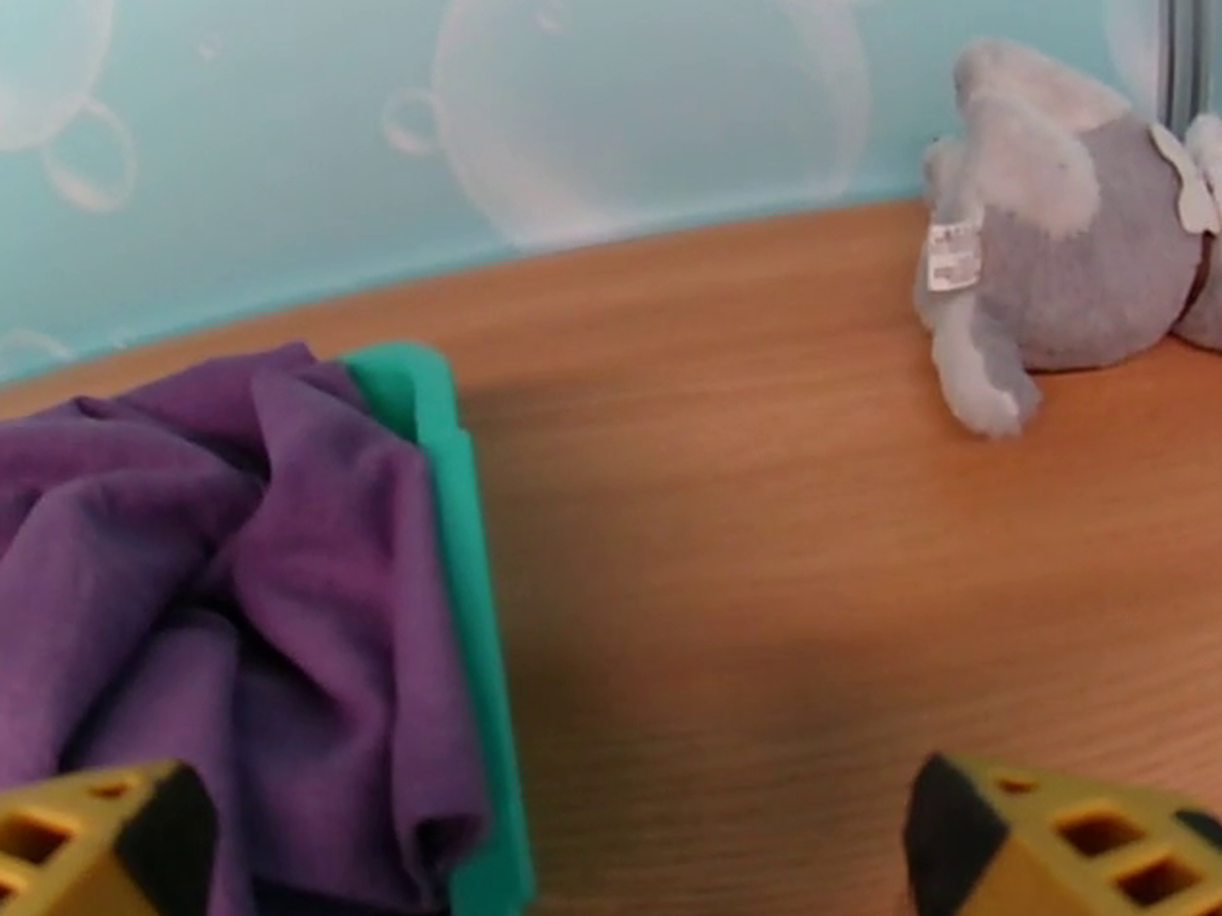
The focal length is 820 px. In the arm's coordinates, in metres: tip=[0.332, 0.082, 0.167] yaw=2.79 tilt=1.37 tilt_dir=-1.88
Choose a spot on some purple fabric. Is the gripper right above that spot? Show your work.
Purple fabric: at (187, 568)
Spot straight below the gripper: below the image
Error right in the image ≈ -0.119 m
Error up in the image ≈ 0.095 m
Image right, in the arm's axes = (cos(yaw), sin(yaw)) = (cos(2.79), sin(2.79)) = (-0.939, 0.344)
Image up, in the arm's axes = (-sin(yaw), cos(yaw)) = (-0.344, -0.939)
Move = error right * image right + error up * image up = -0.119 * (-0.939, 0.344) + 0.095 * (-0.344, -0.939) = (0.079, -0.130) m
Target = tip + move = (0.332, 0.082) + (0.079, -0.130) = (0.411, -0.048) m
Distance to move = sqrt(0.079^2 + (-0.130)^2) = 0.152 m
Lined up (within 0.02 m)? 0.152 >= 0.02, so no
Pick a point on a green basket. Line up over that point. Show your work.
Green basket: at (407, 378)
Spot straight below the gripper: below the image
Error right in the image ≈ -0.068 m
Error up in the image ≈ 0.180 m
Image right, in the arm's axes = (cos(yaw), sin(yaw)) = (cos(2.79), sin(2.79)) = (-0.939, 0.344)
Image up, in the arm's axes = (-sin(yaw), cos(yaw)) = (-0.344, -0.939)
Move = error right * image right + error up * image up = -0.068 * (-0.939, 0.344) + 0.180 * (-0.344, -0.939) = (0.002, -0.192) m
Target = tip + move = (0.332, 0.082) + (0.002, -0.192) = (0.334, -0.110) m
Distance to move = sqrt(0.002^2 + (-0.192)^2) = 0.192 m
Already lined up (within 0.02 m)? 0.192 >= 0.02, so no
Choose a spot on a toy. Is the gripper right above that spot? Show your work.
Toy: at (1090, 235)
Spot straight below the gripper: below the image
Error right in the image ≈ 0.194 m
Error up in the image ≈ 0.204 m
Image right, in the arm's axes = (cos(yaw), sin(yaw)) = (cos(2.79), sin(2.79)) = (-0.939, 0.344)
Image up, in the arm's axes = (-sin(yaw), cos(yaw)) = (-0.344, -0.939)
Move = error right * image right + error up * image up = 0.194 * (-0.939, 0.344) + 0.204 * (-0.344, -0.939) = (-0.252, -0.125) m
Target = tip + move = (0.332, 0.082) + (-0.252, -0.125) = (0.080, -0.043) m
Distance to move = sqrt((-0.252)^2 + (-0.125)^2) = 0.281 m
Lined up (within 0.02 m)? 0.281 >= 0.02, so no
